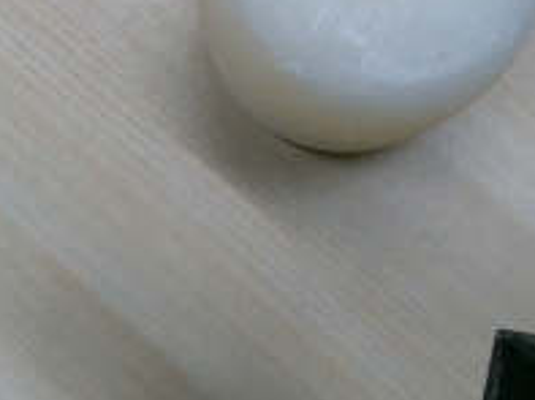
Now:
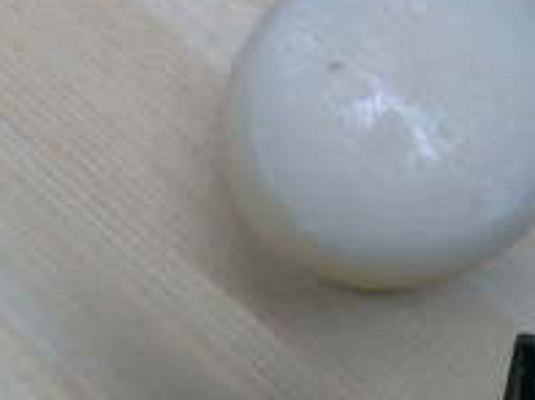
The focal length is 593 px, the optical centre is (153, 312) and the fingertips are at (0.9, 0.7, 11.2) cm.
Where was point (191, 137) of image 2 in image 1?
[166, 7]
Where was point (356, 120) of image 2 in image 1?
out of view
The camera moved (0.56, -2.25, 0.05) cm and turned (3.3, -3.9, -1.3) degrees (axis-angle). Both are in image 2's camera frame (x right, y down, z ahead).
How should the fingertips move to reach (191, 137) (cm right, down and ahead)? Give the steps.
Same point in image 1: (166, 7)
Lens distortion: small
Corrected for the turn = (166, 7) rotated by (-3.3, 3.9, 1.3) degrees = (212, 49)
Disparity in y = 49 - 137 = -88 px
Pixels from centre = 49 - 312 = -263 px
Depth = (focal length × move down - pixels from centre × move ahead) / disparity = (593 × (-2.25) - (-263) × 0.05) / (-88) = (-1334.25 - (-13.15)) / (-88) = -1321.1 / (-88) = 15.0 cm
Right of the camera = (x - centre x) × depth / focal length = (191 - 153) × 15.0 / 593 = 1.0 cm
Down from the camera = (y - centre y) × depth / focal length = (137 - 312) × 15.0 / 593 = -4.4 cm
Offset = (right, down, depth) - fingertips = (1.0, -4.4, 15.0) - (0.9, 0.7, 11.2) = (0.1, -5.1, 3.8) cm
Would the fingertips close on that exact spot? no
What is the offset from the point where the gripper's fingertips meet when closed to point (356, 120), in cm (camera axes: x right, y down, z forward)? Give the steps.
Same point in image 1: out of view, so can't triangulate
Estimated depth ≈ 10.4 cm
Right of the camera = (x - centre x) × depth / focal length = (356 - 153) × 10.4 / 593 = 3.6 cm
Down from the camera = (y - centre y) × depth / focal length = (120 - 312) × 10.4 / 593 = -3.4 cm
Offset = (right, down, depth) - fingertips = (3.6, -3.4, 10.4) - (0.9, 0.7, 11.2) = (2.7, -4.1, -0.8) cm
Would the fingertips close on that exact spot? no
